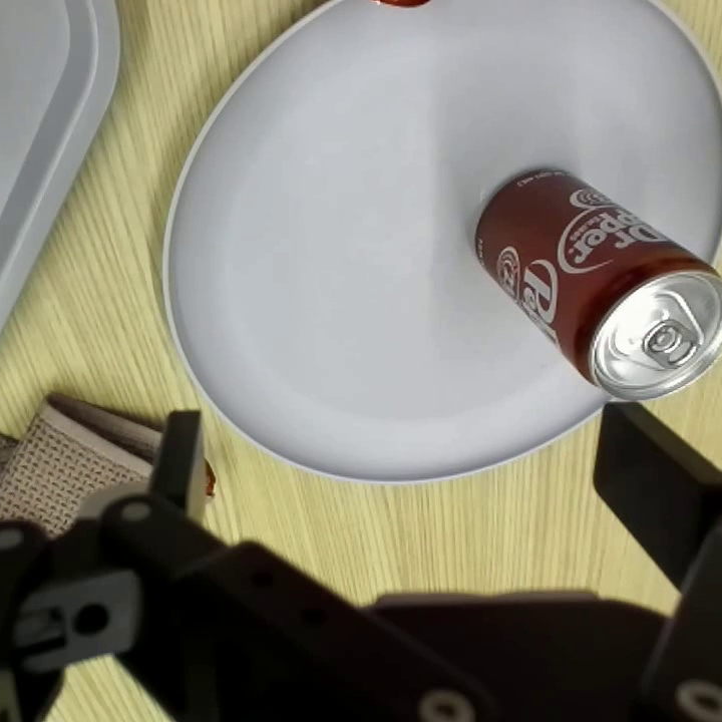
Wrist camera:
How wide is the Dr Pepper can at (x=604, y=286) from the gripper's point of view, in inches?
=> 2.2 in
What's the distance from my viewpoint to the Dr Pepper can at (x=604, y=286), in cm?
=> 25.5 cm
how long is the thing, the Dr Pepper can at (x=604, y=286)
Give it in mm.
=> 112 mm
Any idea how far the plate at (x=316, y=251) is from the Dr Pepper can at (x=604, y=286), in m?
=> 0.129 m
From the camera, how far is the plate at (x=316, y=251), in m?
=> 0.340 m
